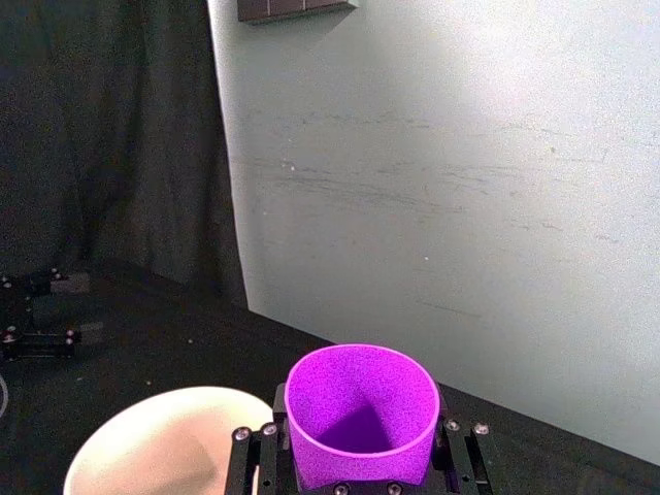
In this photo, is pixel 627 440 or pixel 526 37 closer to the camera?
pixel 526 37

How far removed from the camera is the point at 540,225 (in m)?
0.643

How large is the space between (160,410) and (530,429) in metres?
0.344

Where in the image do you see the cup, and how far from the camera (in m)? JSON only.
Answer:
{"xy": [361, 414], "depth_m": 0.166}

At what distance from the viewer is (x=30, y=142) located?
0.752 meters

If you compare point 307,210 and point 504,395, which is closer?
point 504,395

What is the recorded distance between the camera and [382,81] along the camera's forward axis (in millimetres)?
739

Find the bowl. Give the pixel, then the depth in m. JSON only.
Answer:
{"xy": [166, 444], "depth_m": 0.313}

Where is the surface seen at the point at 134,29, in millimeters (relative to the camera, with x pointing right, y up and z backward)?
(-404, 454, -834)

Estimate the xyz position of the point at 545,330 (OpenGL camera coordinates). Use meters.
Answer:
(0.362, -0.139, -0.678)

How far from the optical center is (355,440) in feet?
0.553

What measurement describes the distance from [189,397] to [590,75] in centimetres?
64.5

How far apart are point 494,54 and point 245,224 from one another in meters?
0.665

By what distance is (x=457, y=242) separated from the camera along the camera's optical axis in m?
0.727

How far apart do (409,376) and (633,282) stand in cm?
60.4

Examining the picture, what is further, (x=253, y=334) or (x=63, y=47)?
(x=63, y=47)

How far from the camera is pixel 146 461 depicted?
0.302 meters

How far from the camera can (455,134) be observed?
686 mm

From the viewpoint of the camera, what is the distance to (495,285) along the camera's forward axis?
0.706m
